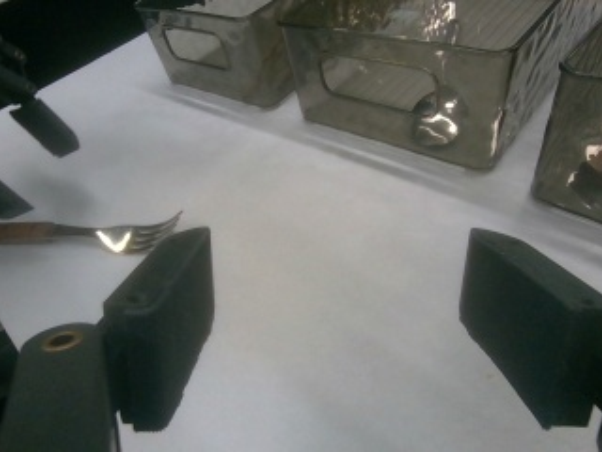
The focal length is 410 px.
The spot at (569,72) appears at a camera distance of 16.9 cm.
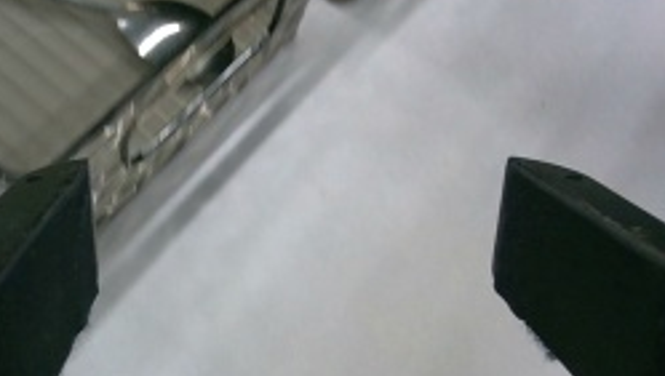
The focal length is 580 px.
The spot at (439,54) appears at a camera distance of 28.9 cm.
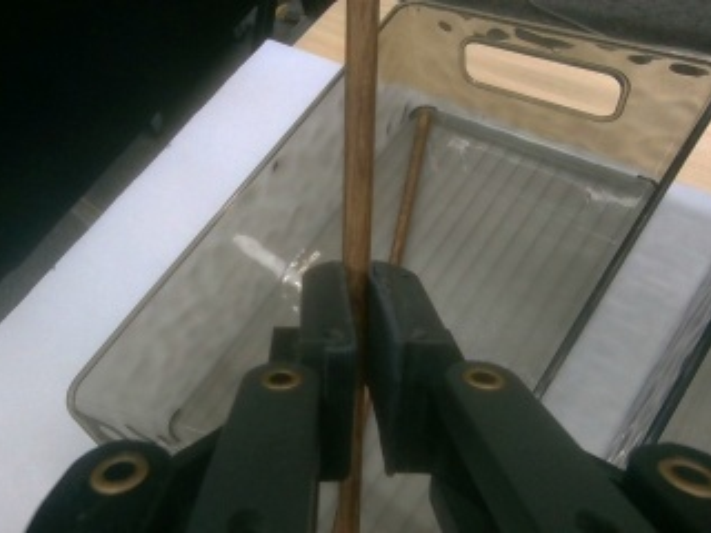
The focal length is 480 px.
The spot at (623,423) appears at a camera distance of 21.7 cm.
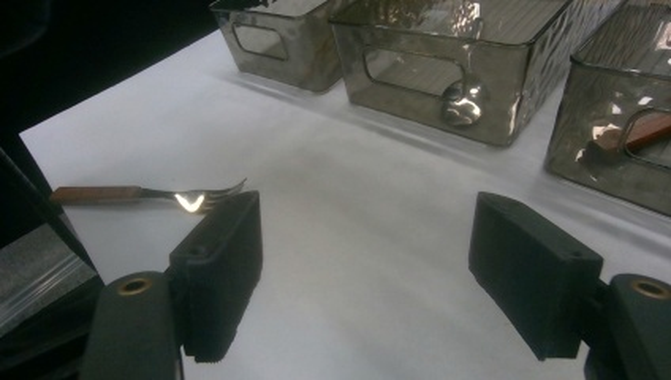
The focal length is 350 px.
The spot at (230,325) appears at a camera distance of 7.2 cm.
